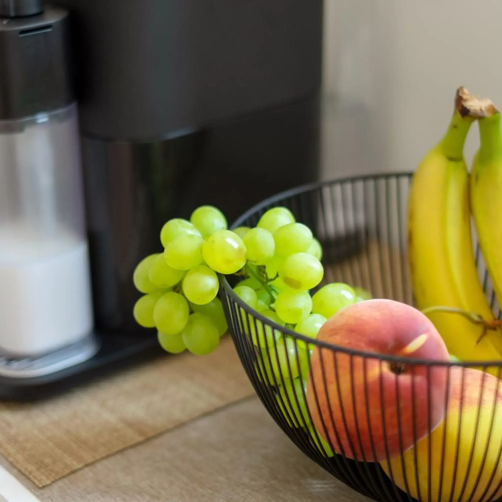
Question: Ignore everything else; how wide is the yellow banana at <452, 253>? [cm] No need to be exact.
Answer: 3 cm

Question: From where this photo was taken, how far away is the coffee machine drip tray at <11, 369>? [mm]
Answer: 754 mm

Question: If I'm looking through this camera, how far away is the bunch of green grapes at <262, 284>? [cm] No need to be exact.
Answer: 67 cm

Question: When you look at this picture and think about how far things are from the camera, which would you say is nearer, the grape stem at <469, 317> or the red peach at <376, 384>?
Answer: The red peach

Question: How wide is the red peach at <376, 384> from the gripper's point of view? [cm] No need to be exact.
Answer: 8 cm

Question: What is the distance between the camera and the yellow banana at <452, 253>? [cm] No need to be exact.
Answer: 71 cm

